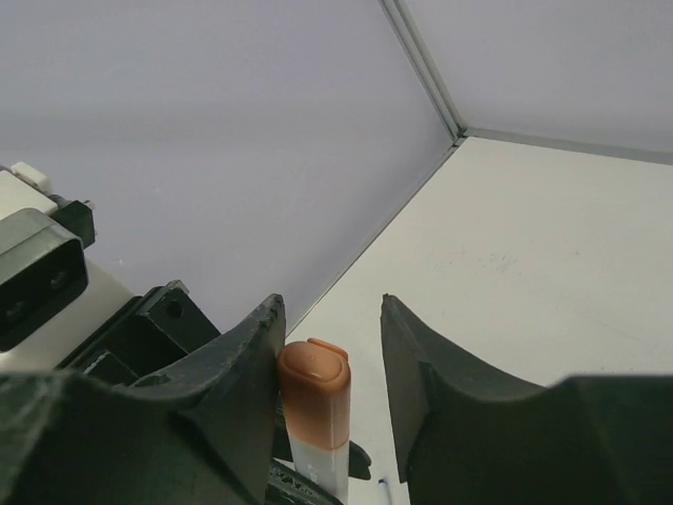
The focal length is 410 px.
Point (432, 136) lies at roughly 0.918 meters from the camera.
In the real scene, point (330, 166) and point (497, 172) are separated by 0.315 meters, point to point.
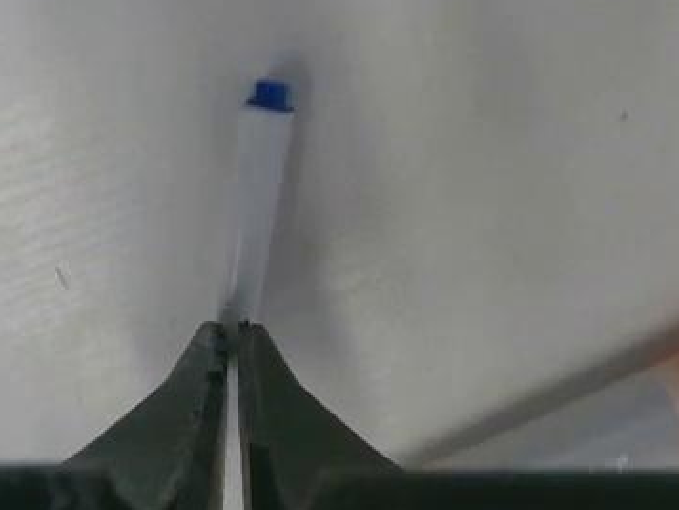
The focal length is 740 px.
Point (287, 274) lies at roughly 0.156 meters from the camera.
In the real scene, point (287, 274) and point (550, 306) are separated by 0.058 meters, point to point.
